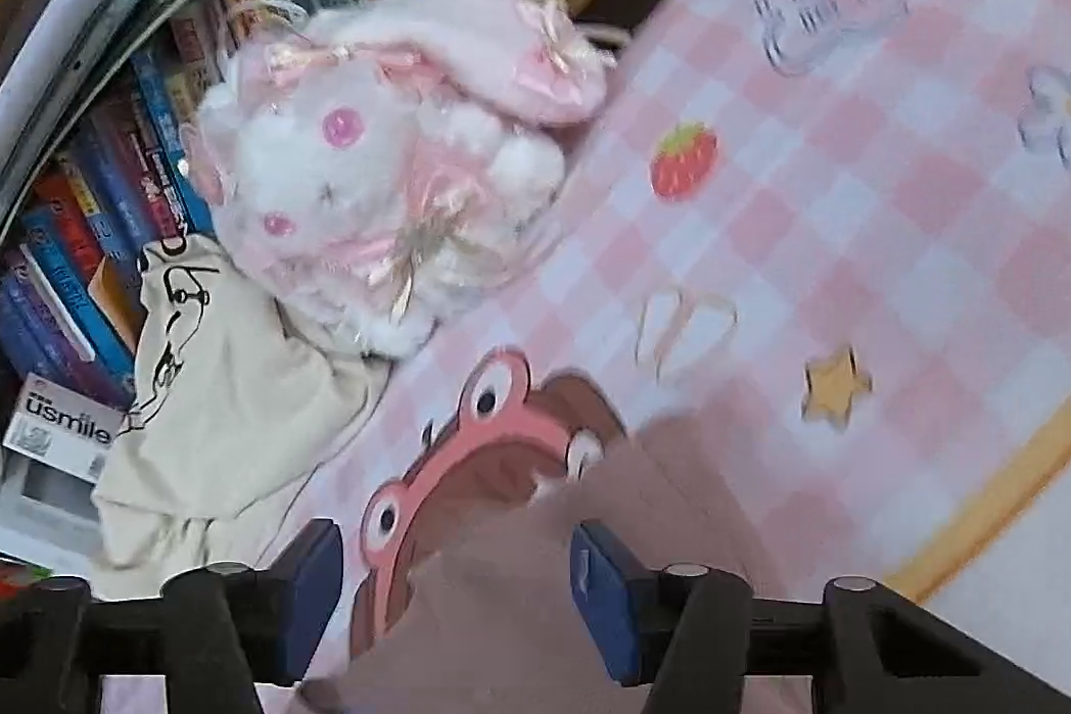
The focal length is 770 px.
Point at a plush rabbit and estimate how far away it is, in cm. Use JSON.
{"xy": [369, 164], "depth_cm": 34.2}
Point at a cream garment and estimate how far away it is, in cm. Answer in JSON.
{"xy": [244, 399], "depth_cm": 47.5}
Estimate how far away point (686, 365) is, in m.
0.272
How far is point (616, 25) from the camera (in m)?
0.387
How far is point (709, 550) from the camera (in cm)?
22.6
